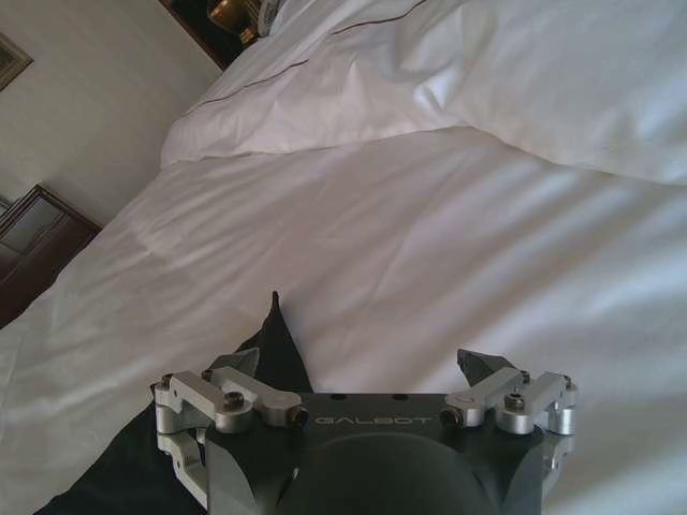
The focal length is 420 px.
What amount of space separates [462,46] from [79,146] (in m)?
3.383

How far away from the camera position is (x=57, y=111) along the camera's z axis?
291.6 cm

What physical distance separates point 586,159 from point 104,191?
137.67 inches

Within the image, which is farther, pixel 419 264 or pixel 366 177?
pixel 366 177

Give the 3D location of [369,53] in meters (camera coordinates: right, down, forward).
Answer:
(0.036, -0.238, 0.478)

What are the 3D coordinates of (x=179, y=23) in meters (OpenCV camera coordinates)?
(-1.201, -1.802, 3.150)

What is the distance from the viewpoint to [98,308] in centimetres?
80.0

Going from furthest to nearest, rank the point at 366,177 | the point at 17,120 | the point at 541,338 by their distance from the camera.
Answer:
the point at 17,120 → the point at 366,177 → the point at 541,338

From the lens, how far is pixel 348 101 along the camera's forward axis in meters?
0.523

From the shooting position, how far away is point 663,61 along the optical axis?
0.230 m

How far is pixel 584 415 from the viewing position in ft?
0.639

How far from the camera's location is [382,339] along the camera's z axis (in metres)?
0.299

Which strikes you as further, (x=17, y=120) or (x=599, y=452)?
(x=17, y=120)

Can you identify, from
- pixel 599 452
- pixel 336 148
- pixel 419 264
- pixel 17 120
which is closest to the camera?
pixel 599 452

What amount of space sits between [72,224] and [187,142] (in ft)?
6.334

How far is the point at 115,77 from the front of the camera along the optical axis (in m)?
3.056

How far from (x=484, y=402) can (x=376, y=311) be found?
197 mm

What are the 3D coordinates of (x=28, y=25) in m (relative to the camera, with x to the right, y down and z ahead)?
(-2.046, -1.557, 2.756)

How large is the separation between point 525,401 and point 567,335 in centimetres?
11.8

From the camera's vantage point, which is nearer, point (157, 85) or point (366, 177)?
point (366, 177)

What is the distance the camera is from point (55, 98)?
289.7 centimetres

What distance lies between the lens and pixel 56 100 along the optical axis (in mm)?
2902

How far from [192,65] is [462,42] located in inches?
137.58
